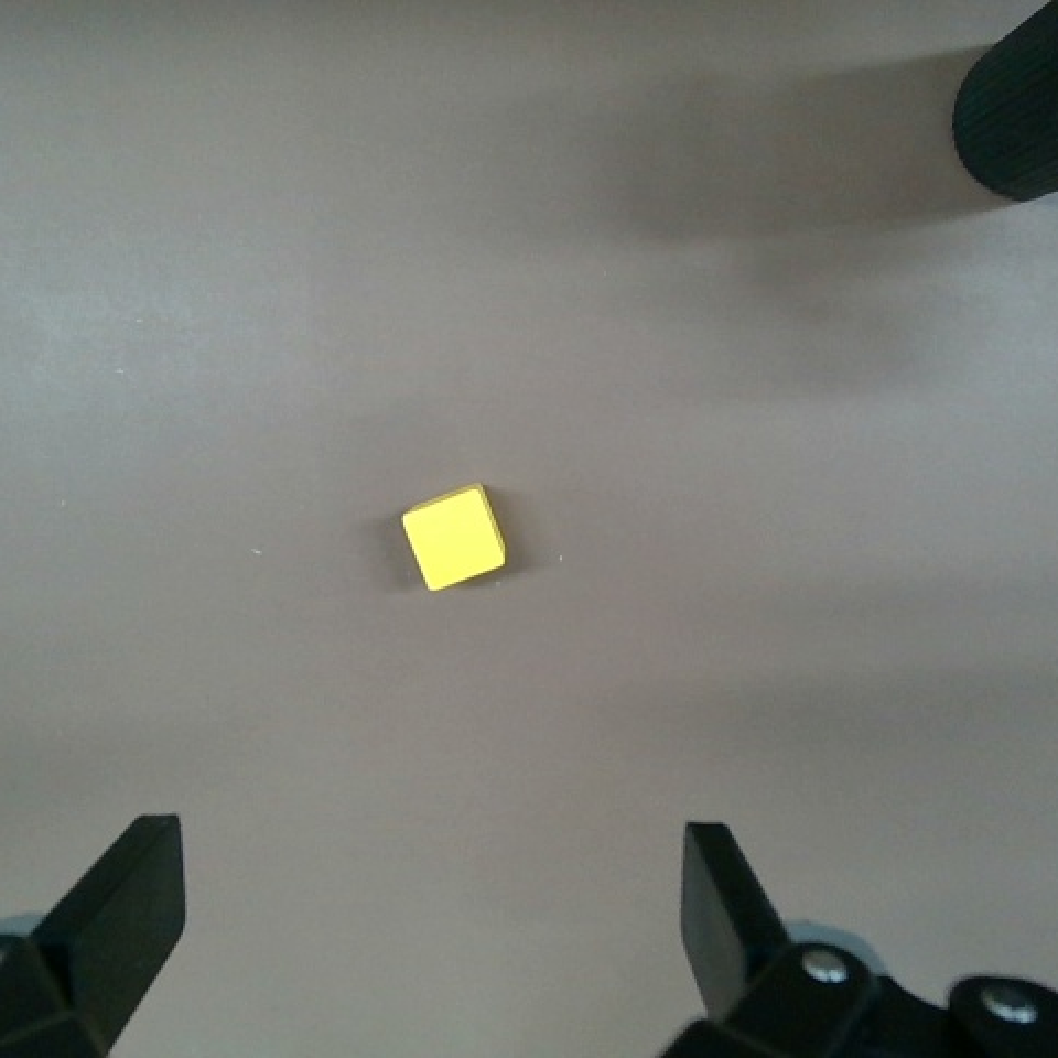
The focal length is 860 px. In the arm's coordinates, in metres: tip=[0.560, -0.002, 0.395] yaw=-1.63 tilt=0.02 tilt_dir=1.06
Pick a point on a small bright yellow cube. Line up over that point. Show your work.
Small bright yellow cube: at (455, 534)
Spot straight below the gripper: (486, 573)
Offset right in the picture ~ -0.018 m
Offset up in the picture ~ 0.022 m
Picture right, in the arm's axes = (cos(yaw), sin(yaw)) = (cos(-1.63), sin(-1.63)) = (-0.059, -0.998)
Picture up, in the arm's axes = (-sin(yaw), cos(yaw)) = (0.998, -0.059)
Move = offset right * picture right + offset up * picture up = -0.018 * (-0.059, -0.998) + 0.022 * (0.998, -0.059) = (0.023, 0.017) m
New position = tip + move = (0.560, -0.002) + (0.023, 0.017) = (0.583, 0.015) m
Distance to move = sqrt(0.023**2 + 0.017**2) = 0.029 m
Already lined up (within 0.02 m)? 0.029 >= 0.02, so no
